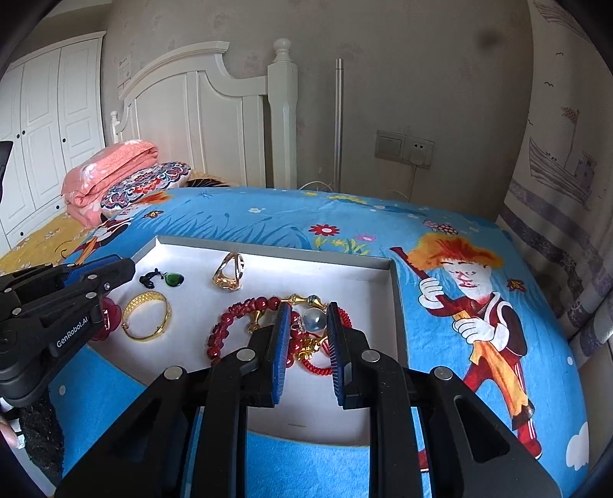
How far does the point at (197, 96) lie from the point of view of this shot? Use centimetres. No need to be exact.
approx. 75 cm
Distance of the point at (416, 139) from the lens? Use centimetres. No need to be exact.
approx. 59 cm
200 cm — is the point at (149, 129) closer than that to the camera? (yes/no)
yes
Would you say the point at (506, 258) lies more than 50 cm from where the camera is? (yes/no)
no
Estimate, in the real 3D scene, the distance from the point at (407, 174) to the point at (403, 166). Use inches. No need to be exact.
approx. 1 in
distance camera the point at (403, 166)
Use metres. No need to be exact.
approx. 0.65 m
